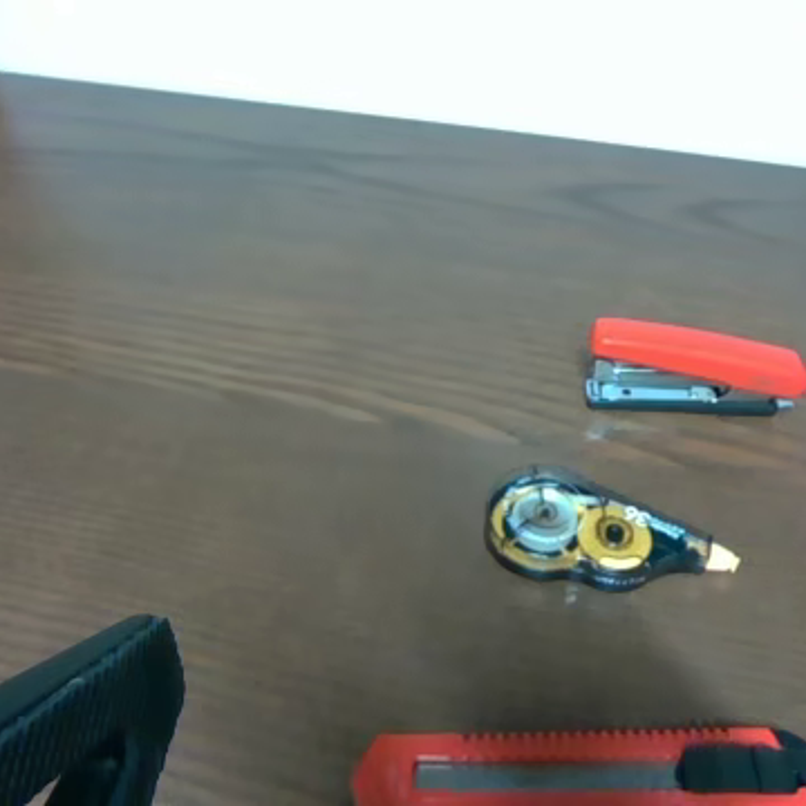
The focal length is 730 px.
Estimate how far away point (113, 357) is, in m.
0.356
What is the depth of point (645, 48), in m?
0.533
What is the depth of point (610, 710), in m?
0.239
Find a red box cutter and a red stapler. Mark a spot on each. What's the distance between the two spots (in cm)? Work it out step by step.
Red box cutter: pixel (708, 764), depth ≈ 21.5 cm
Red stapler: pixel (668, 368), depth ≈ 33.4 cm
Difference in the image plane ≈ 12.5 cm
Depth difference = 33.4 − 21.5 = 11.9 cm
Straight-line distance = √(difference in the image plane² + depth difference²) = √(12.5² + 11.9²) = 17.3 cm
